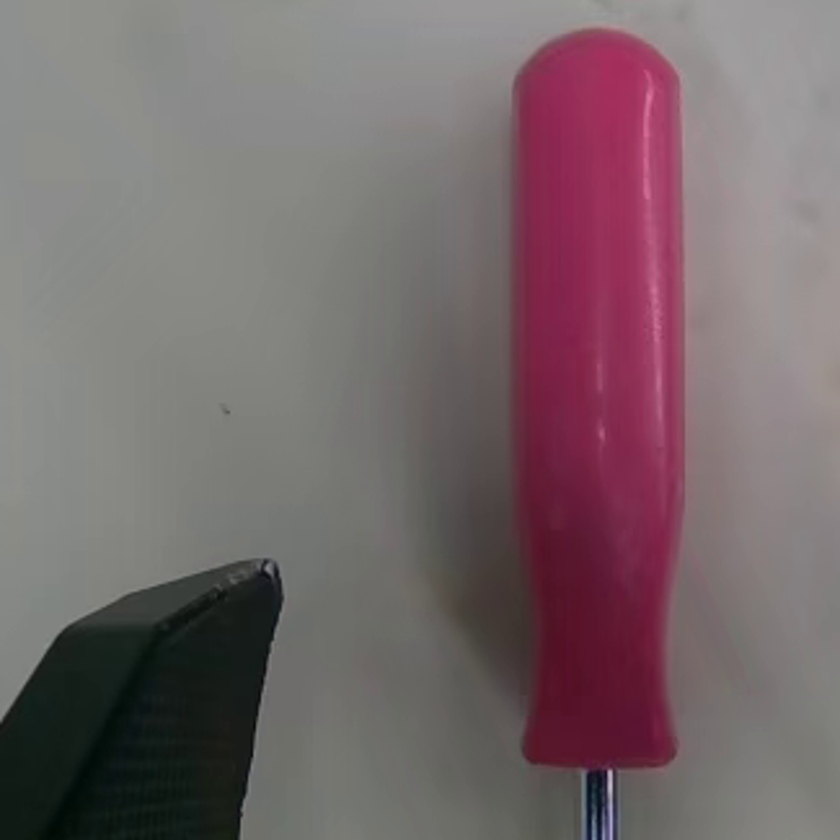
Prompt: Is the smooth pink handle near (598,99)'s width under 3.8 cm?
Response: Yes.

